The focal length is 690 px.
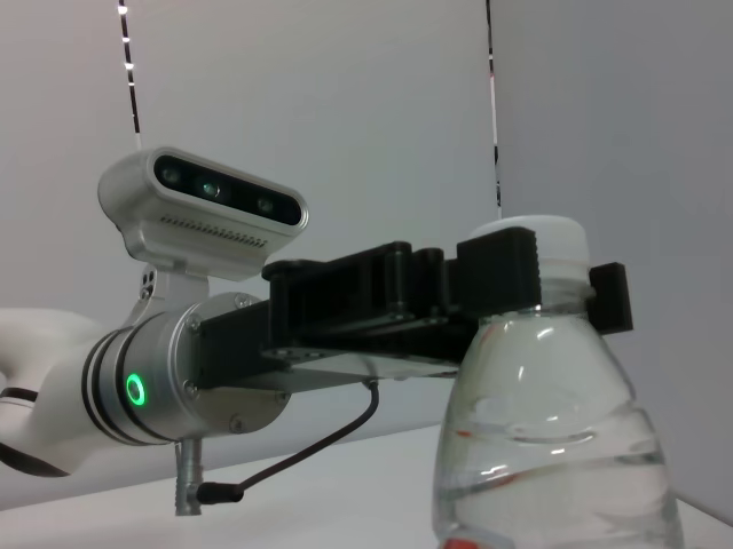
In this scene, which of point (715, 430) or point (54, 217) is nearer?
point (715, 430)

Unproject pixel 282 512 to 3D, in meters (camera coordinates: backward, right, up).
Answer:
(-0.637, -0.084, -0.216)

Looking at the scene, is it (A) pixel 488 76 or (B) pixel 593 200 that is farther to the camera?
(A) pixel 488 76

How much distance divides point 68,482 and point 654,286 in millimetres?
606

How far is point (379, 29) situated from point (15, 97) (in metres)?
0.378

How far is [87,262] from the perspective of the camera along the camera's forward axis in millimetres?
701

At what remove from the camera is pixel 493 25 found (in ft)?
2.663

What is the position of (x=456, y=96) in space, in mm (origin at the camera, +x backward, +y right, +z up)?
(-808, 95, 209)

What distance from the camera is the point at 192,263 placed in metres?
0.285

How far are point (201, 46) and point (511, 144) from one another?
1.171 ft

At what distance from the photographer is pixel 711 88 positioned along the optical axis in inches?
20.75

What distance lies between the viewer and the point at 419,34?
0.788 metres

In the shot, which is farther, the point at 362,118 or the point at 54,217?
the point at 362,118

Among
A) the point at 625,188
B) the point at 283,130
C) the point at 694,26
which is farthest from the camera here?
the point at 283,130

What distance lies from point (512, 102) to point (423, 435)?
39.8 centimetres

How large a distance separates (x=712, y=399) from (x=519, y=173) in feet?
1.101

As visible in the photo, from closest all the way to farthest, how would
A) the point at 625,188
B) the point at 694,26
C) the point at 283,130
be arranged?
the point at 694,26, the point at 625,188, the point at 283,130

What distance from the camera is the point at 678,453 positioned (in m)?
0.605

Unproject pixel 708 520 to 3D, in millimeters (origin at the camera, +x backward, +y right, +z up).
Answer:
(-572, 273, -200)

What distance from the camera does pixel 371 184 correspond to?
0.789 meters

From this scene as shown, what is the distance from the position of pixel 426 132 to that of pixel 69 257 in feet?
1.335

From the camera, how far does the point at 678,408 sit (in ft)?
1.965

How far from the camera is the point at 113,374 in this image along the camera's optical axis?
250mm
